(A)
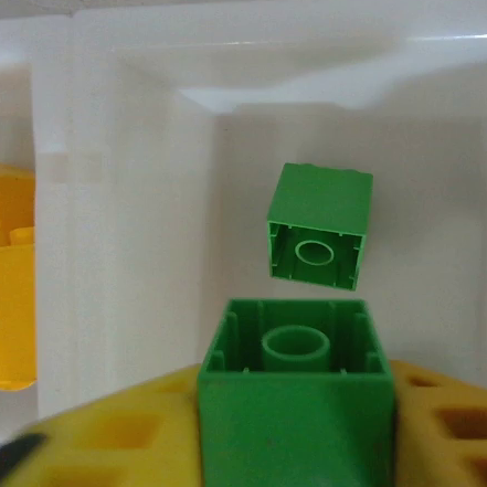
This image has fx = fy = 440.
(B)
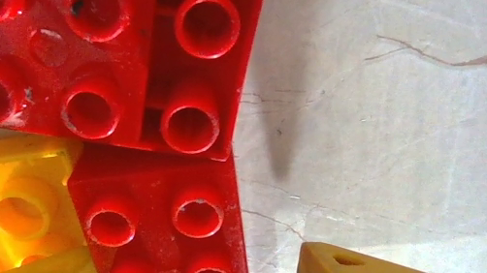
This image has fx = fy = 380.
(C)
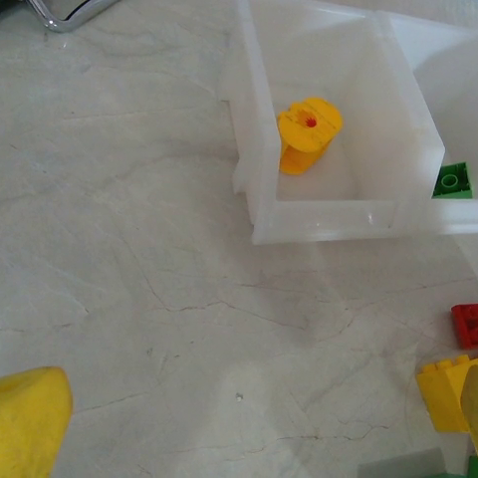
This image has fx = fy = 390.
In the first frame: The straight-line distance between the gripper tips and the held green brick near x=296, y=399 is 24 mm.
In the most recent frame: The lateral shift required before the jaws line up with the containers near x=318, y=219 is 37 mm right.
